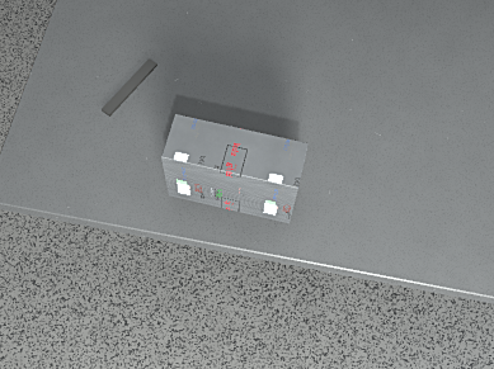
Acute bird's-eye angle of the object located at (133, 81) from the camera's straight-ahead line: 32 degrees
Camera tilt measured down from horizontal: 66 degrees
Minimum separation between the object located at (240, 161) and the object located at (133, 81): 13.8cm
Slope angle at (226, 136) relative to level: 0 degrees
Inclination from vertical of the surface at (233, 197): 0 degrees
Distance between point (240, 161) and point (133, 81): 30.1cm
